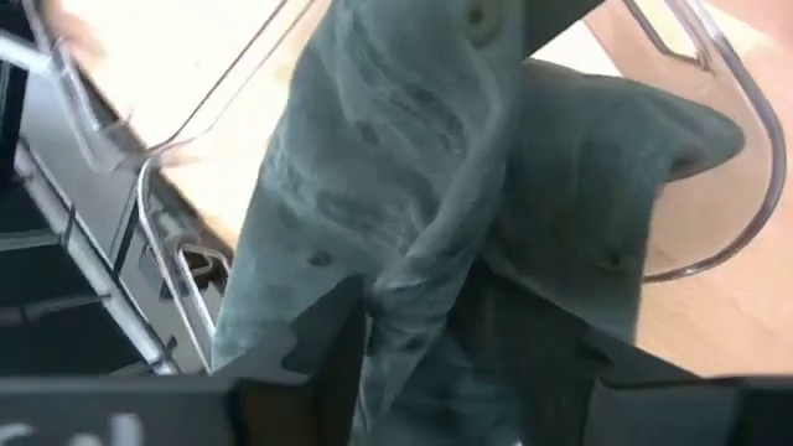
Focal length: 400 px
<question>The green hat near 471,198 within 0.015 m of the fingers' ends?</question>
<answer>No</answer>
